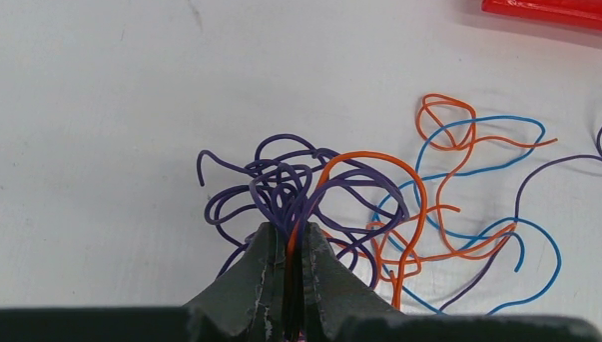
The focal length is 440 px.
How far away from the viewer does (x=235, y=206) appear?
253mm

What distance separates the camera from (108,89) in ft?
0.859

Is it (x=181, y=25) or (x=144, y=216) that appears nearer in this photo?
(x=144, y=216)

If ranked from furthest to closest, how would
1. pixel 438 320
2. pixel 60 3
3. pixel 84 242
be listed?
pixel 60 3 > pixel 84 242 > pixel 438 320

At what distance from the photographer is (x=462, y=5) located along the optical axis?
0.286 m

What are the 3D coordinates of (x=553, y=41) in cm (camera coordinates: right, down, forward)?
(16.7, -8.5, 28.5)

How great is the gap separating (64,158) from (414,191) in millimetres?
208

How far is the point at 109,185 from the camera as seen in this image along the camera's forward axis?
25.1cm

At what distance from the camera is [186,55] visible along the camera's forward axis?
26.9 cm

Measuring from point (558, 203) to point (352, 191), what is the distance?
12.8 centimetres

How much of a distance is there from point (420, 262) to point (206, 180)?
13.5 cm

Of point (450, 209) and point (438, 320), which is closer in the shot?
point (438, 320)

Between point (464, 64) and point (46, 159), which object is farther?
point (464, 64)

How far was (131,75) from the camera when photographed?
0.868 ft

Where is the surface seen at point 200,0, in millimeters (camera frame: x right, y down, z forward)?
(-64, -108, 276)

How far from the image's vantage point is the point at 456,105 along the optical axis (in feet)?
0.894

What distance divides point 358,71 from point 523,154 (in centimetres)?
11.5

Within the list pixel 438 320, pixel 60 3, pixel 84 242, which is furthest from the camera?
pixel 60 3

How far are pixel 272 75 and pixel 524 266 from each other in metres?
0.191

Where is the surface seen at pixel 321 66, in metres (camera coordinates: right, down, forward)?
(0.013, -0.065, 0.272)

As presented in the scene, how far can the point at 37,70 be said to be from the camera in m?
0.262

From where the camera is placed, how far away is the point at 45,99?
10.18 inches

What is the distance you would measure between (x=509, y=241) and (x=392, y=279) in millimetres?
76
